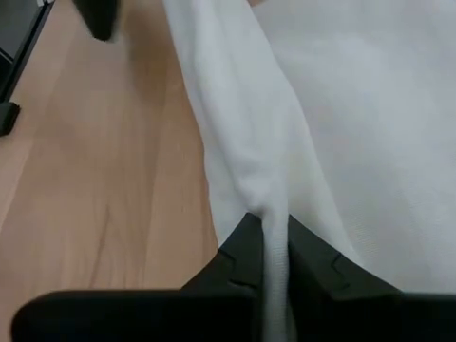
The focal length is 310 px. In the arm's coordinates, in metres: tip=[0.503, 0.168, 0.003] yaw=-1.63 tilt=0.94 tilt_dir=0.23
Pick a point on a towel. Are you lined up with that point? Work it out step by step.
Towel: at (258, 211)
Going straight down, the gripper lands at: (274, 224)
Error right in the picture ≈ -0.002 m
Error up in the picture ≈ 0.001 m
Picture right, in the arm's axes = (cos(yaw), sin(yaw)) = (cos(-1.63), sin(-1.63)) = (-0.059, -0.998)
Picture up, in the arm's axes = (-sin(yaw), cos(yaw)) = (0.998, -0.059)
Move = error right × picture right + error up × picture up = -0.002 × (-0.059, -0.998) + 0.001 × (0.998, -0.059) = (0.001, 0.002) m
Target = tip + move = (0.503, 0.168) + (0.001, 0.002) = (0.504, 0.170) m
Length of the move = √(0.001² + 0.002²) = 0.002 m
Lined up (within 0.02 m)? 0.002 < 0.02, so yes
